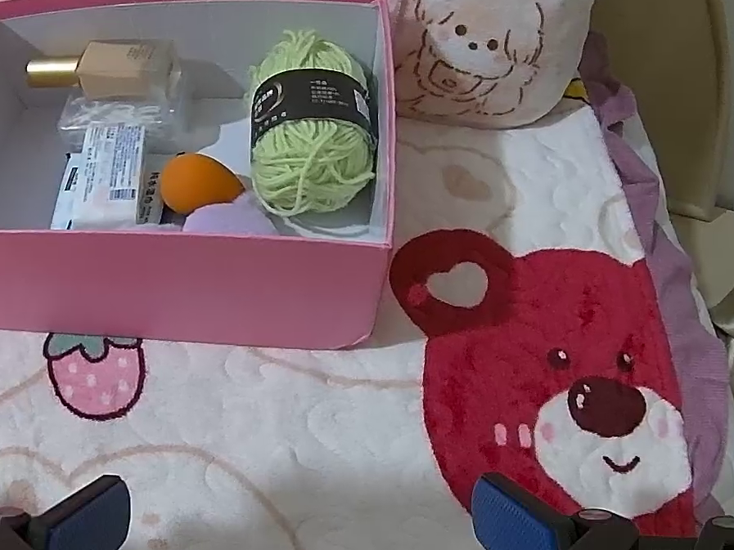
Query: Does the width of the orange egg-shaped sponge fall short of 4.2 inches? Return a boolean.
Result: true
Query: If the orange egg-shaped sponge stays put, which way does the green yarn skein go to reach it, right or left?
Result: left
